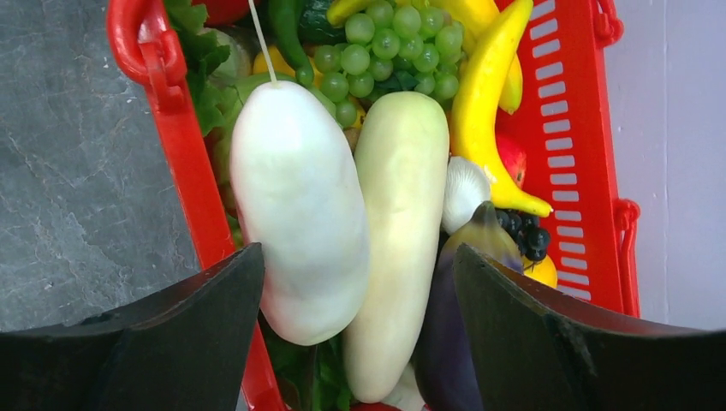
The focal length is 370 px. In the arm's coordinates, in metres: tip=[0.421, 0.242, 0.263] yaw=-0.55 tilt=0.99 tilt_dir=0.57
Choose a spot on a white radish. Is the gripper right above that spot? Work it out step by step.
White radish: at (298, 196)
Spot straight below the gripper: (345, 245)
Gap right in the image ≈ -0.022 m
Gap up in the image ≈ 0.021 m
Image right, in the arm's axes = (cos(yaw), sin(yaw)) = (cos(-0.55), sin(-0.55)) = (0.853, -0.523)
Image up, in the arm's axes = (-sin(yaw), cos(yaw)) = (0.523, 0.853)
Move = gap right · image right + gap up · image up = -0.022 · (0.853, -0.523) + 0.021 · (0.523, 0.853) = (-0.008, 0.029) m
New position = tip + move = (0.421, 0.242) + (-0.008, 0.029) = (0.413, 0.271) m
Length of the move = √((-0.008)² + 0.029²) = 0.030 m
Lined up (within 0.02 m)? 0.030 ≥ 0.02, so no
